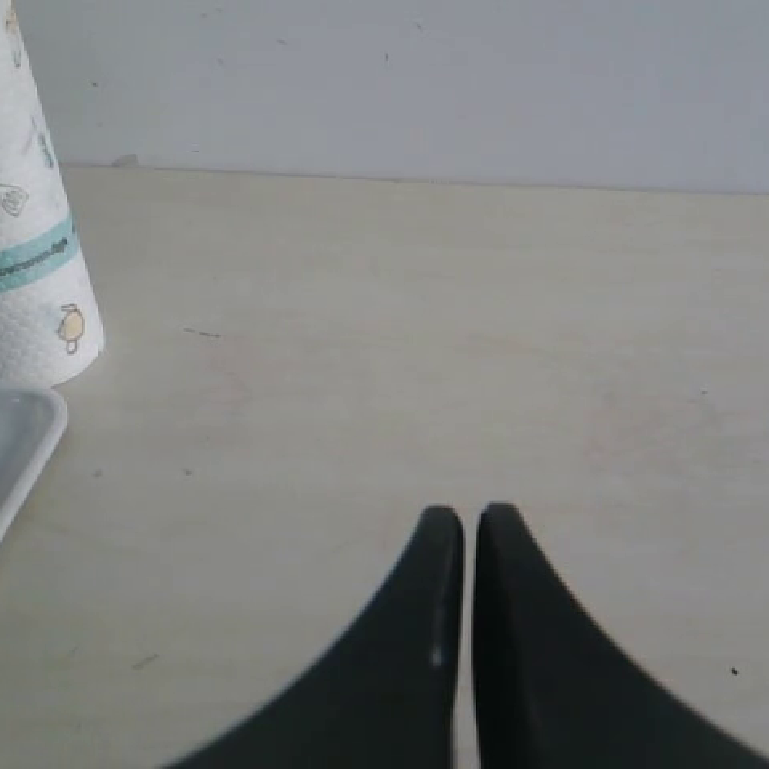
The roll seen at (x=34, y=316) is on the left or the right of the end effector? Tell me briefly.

It's left for the roll seen at (x=34, y=316).

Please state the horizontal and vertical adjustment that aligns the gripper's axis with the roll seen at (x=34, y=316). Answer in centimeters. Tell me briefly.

It's 21.5 centimeters left and 5.0 centimeters down.

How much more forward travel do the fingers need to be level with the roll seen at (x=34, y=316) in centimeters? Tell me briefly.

The roll seen at (x=34, y=316): 27.5 centimeters.

